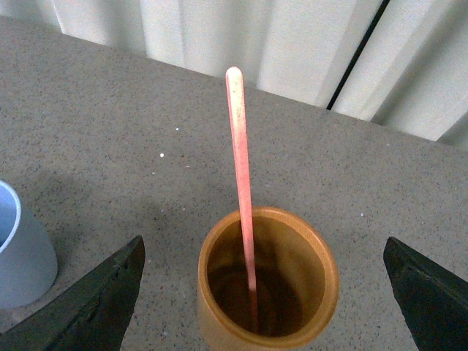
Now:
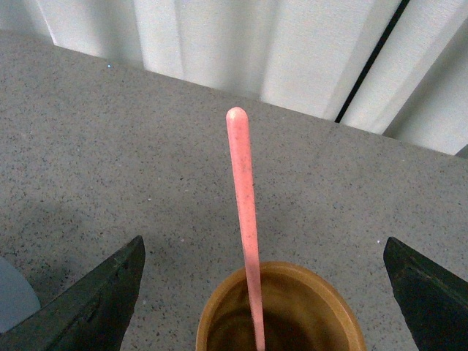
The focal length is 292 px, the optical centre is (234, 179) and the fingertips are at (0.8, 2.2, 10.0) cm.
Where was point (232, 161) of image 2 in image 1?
[229, 112]
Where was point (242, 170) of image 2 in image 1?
[237, 119]
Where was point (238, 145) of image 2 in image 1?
[234, 98]
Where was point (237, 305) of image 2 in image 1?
[232, 258]
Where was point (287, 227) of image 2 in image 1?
[279, 200]
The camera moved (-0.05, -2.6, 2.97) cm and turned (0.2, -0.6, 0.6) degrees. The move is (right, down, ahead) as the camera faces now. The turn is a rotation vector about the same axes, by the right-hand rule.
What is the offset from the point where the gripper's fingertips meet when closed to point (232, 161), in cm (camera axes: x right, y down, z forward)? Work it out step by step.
Same point in image 1: (229, 112)
Lens distortion: small
Without the rotation = (229, 112) rotated by (-0.2, 0.6, -0.6) degrees = (231, 113)
Parallax in y = 113 - 161 = -48 px
Pixels from centre = 113 - 179 = -66 px
Depth = (focal length · move down - pixels from centre · move ahead) / parallax = (292 · (-2.6) - (-66) · 2.97) / (-48) = (-759.2 - (-196.02)) / (-48) = -563.18 / (-48) = 11.7 cm
Right of the camera = (x - centre x) · depth / focal length = (232 - 234) · 11.7 / 292 = -0.1 cm
Down from the camera = (y - centre y) · depth / focal length = (161 - 179) · 11.7 / 292 = -0.7 cm
From the fingertips = (right, down, depth) - fingertips = (-0.1, -0.7, 11.7) - (0.8, 2.2, 10.0) = (-0.9, -2.9, 1.7) cm
Is that point where the fingertips would close? no
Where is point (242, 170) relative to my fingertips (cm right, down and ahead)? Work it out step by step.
Same point in image 1: (237, 119)
Lens distortion: small
Without the rotation = (237, 119) rotated by (-0.2, 0.6, -0.6) degrees = (239, 120)
Parallax in y = 120 - 170 = -50 px
Pixels from centre = 120 - 179 = -59 px
Depth = (focal length · move down - pixels from centre · move ahead) / parallax = (292 · (-2.6) - (-59) · 2.97) / (-50) = (-759.2 - (-175.23)) / (-50) = -583.97 / (-50) = 11.7 cm
Right of the camera = (x - centre x) · depth / focal length = (242 - 234) · 11.7 / 292 = 0.3 cm
Down from the camera = (y - centre y) · depth / focal length = (170 - 179) · 11.7 / 292 = -0.4 cm
From the fingertips = (right, down, depth) - fingertips = (0.3, -0.4, 11.7) - (0.8, 2.2, 10.0) = (-0.5, -2.6, 1.7) cm
Is that point where the fingertips would close? no
